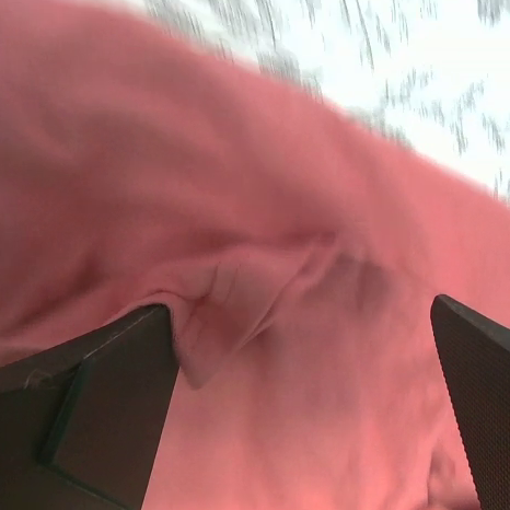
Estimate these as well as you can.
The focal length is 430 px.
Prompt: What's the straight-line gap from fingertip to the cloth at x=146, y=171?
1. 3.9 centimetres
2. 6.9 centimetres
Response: 2.

